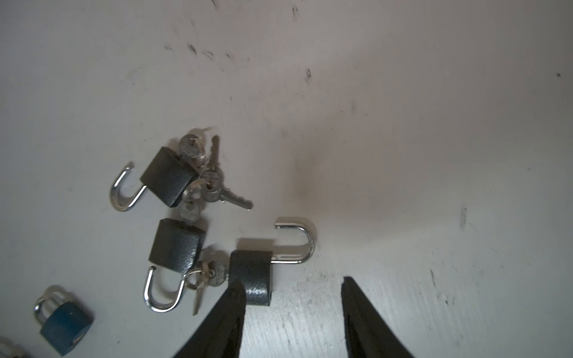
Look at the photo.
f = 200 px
Query: Tell me the along-axis distance from the gripper's tips to the black padlock near x=253, y=273.
A. 30 mm
B. 14 mm
Result: A. 30 mm
Query: Should the TCP slide left or right to align with the key near x=215, y=275?
A. left
B. right
Result: A. left
Query: Could you work out how far sideways the hand must move to line up with the black padlock near x=253, y=273?
A. right: 25 mm
B. left: 25 mm
Result: B. left: 25 mm
